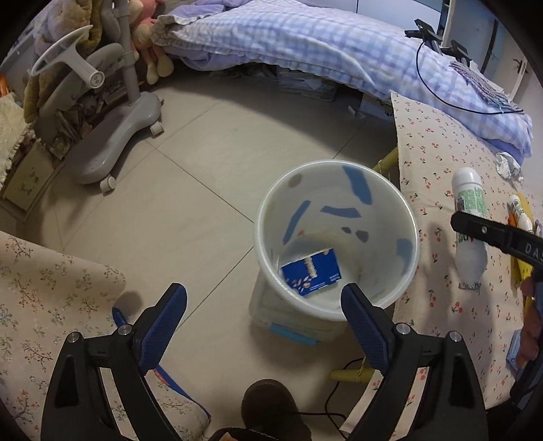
(1) Could you estimate how far the spot at (354, 248) is from the camera in cm?
Solution: roughly 35.7 cm
(2) How far is the spot at (295, 218) located from the spot at (229, 147) in cm?
Solution: roughly 48.3 cm
(3) Let me know the depth of the spot at (418, 237). In cm, please.
Solution: roughly 19.0 cm
(4) The spot at (146, 331) — depth in cm?
Solution: roughly 6.1 cm
(5) Estimate depth: the spot at (229, 147). In cm, please.
Solution: roughly 69.3 cm
(6) Need to know how much deeper the spot at (237, 168) is than the spot at (295, 218). In cm, please.
Solution: roughly 31.7 cm
(7) Give me the depth of the spot at (180, 249). In cm, please.
Solution: roughly 54.1 cm
